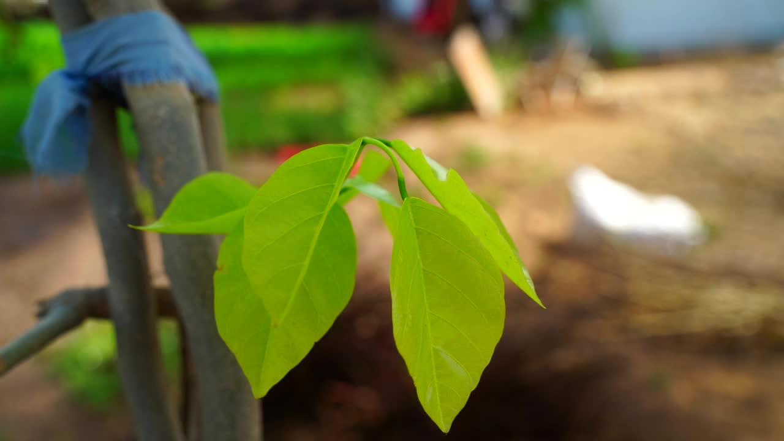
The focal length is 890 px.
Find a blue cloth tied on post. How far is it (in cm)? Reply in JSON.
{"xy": [106, 75], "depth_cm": 48.5}
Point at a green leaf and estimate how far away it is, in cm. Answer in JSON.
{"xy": [443, 306], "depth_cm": 34.6}
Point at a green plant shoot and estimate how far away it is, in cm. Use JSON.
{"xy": [320, 266], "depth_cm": 35.7}
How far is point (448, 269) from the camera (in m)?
0.348
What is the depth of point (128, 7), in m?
0.484
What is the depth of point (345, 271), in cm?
36.5
